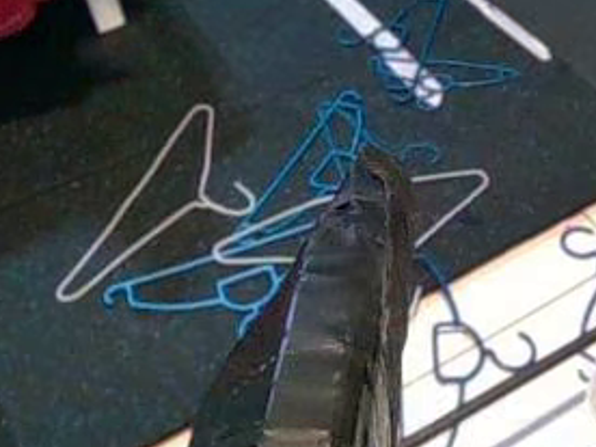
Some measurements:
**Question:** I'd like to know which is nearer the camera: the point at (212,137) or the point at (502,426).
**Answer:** point at (502,426)

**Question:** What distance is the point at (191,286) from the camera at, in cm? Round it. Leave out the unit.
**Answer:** 106

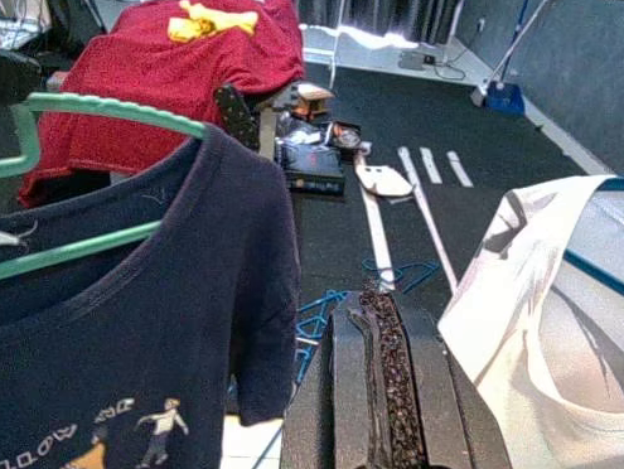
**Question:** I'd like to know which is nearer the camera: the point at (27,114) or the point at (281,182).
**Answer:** point at (27,114)

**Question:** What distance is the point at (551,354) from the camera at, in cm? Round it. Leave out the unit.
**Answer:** 32

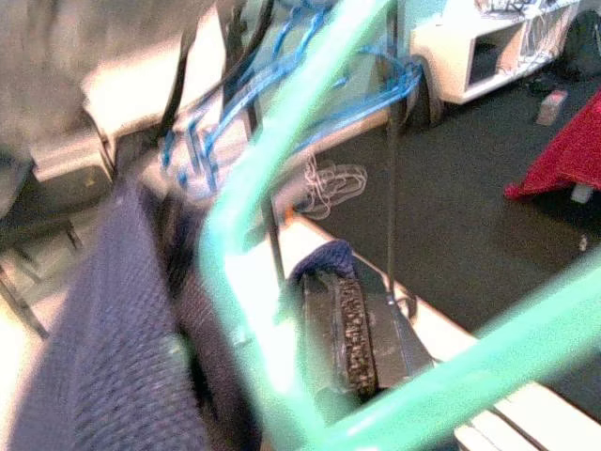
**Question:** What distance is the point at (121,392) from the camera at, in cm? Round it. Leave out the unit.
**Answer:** 6

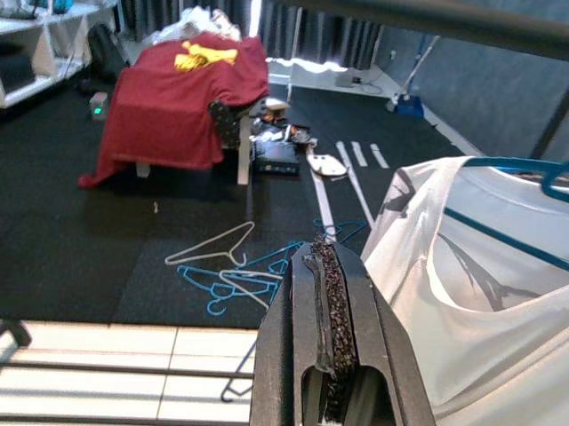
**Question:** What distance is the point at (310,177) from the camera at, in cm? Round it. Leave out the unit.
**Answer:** 164

